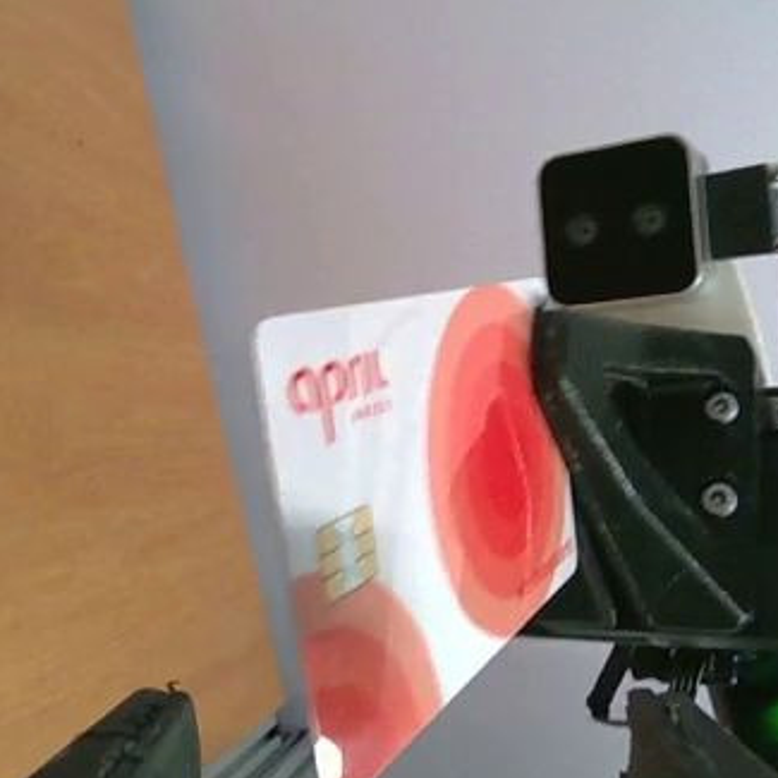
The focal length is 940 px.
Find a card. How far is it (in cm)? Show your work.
Pixel: (420, 472)
Edge pixels: (395, 299), (454, 695)
Size in the image = √((454 − 395)² + (695 − 299)²) = 400 px
Real size ≈ 5.1 cm
Distance = focal length × real size ÷ size in the image = 940 × 5.1 ÷ 400 = 12.0 cm
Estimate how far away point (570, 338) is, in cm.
15.8
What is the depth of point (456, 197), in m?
0.756
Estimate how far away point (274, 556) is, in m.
0.784
